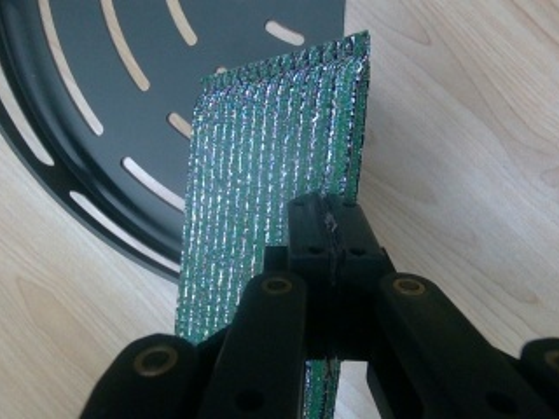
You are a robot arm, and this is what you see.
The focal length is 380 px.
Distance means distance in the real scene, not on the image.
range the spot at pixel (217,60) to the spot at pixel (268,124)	4.1 inches
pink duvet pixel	not in this picture
